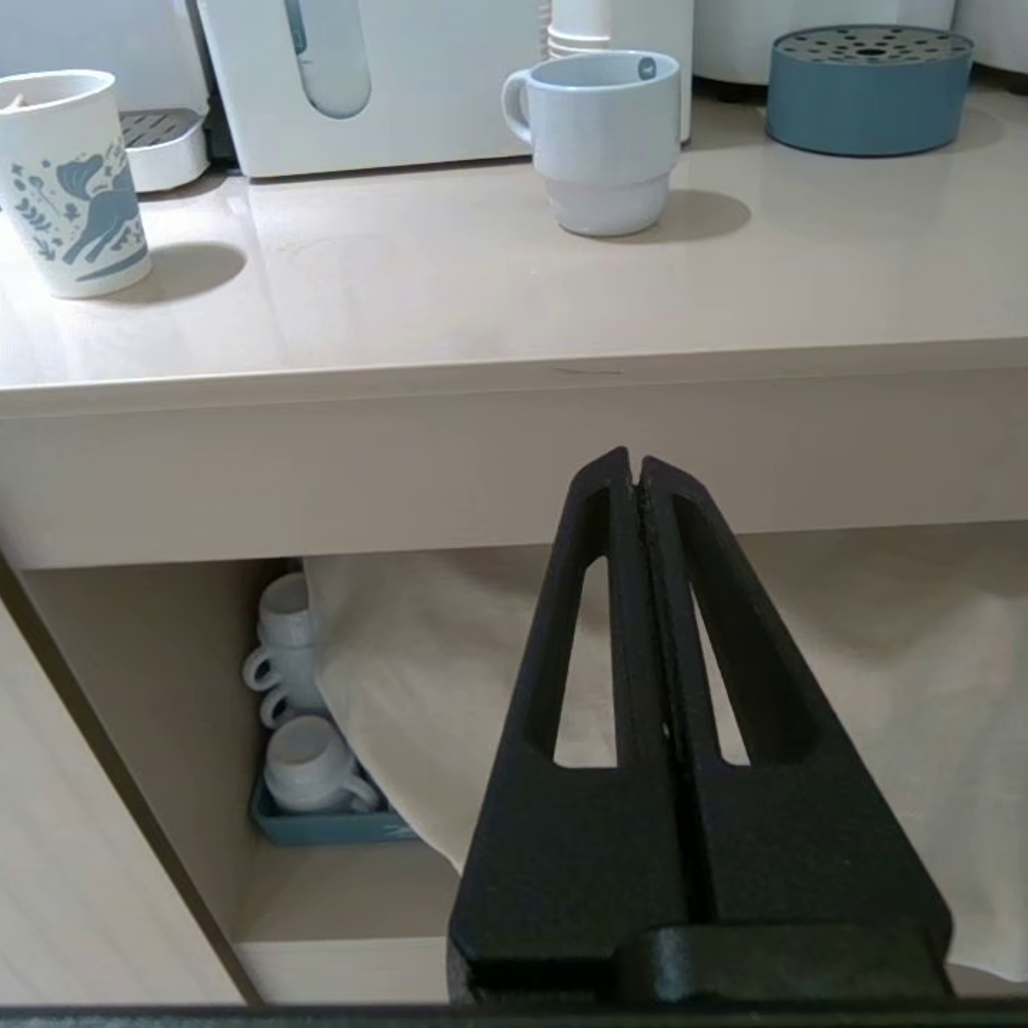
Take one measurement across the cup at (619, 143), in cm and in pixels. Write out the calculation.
Real span ≈ 7.4 cm
Edge pixels: (528, 143), (678, 143)
Span in pixels = 678 − 528 = 150 px
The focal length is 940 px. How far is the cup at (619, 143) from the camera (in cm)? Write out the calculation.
Distance = focal length × real span / span in pixels = 940 × 7.4 / 150 = 46.4 cm
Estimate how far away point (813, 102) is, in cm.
55.4
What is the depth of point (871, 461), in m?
0.423
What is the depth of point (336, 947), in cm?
71.5
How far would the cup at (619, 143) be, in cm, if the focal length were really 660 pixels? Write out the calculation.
Distance = focal length × real span / span in pixels = 660 × 7.4 / 150 = 32.6 cm
